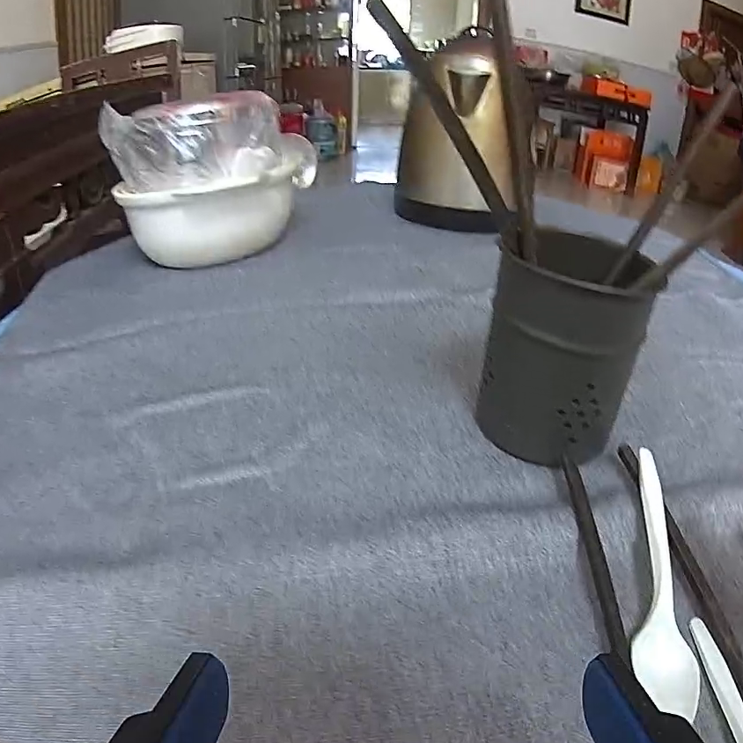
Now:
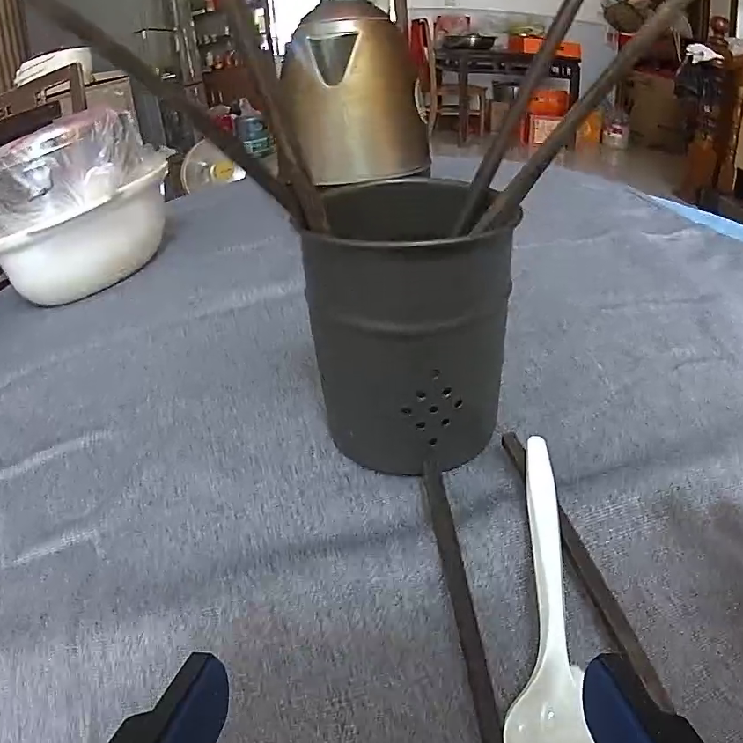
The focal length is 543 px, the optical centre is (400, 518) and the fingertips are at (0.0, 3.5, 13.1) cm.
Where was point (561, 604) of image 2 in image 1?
[669, 574]
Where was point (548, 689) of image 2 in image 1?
[660, 633]
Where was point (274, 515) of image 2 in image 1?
[436, 479]
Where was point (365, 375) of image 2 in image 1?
[535, 377]
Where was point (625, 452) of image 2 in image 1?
[702, 473]
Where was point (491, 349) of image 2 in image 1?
[623, 377]
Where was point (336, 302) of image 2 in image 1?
[522, 316]
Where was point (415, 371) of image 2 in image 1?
[575, 382]
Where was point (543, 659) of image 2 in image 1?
[655, 611]
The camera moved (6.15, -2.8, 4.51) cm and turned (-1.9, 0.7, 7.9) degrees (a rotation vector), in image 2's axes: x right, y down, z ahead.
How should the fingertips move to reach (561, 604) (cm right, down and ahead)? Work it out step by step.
In image 1: (669, 574)
Lens distortion: too large to triangulate
Estimated depth ≈ 16.8 cm
Right of the camera ≈ 5.2 cm
Down from the camera ≈ 2.8 cm
Offset = (right, down, depth) - fingertips = (5.2, 2.8, 16.8) - (0.0, 3.5, 13.1) = (5.2, -0.7, 3.7) cm
Between the fingers? no
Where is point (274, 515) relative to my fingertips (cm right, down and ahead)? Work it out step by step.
In image 1: (436, 479)
Lens distortion: small
Corrected for the turn = (436, 479) rotated by (1.9, -0.7, -7.9) degrees = (423, 457)
Shift in x = 423 - 274 = 149 px
Pixels from centre = 423 - 400 = 23 px
Depth = (focal length * move right - pixels from centre * move ahead) / shift = (543 * 6.15 - 23 * 4.51) / 149 = (3339.45 - 103.73) / 149 = 3235.72 / 149 = 21.7 cm
Right of the camera ≈ -5.2 cm
Down from the camera ≈ -0.1 cm
Offset = (right, down, depth) - fingertips = (-5.2, -0.1, 21.7) - (0.0, 3.5, 13.1) = (-5.2, -3.6, 8.6) cm
Between the fingers? no
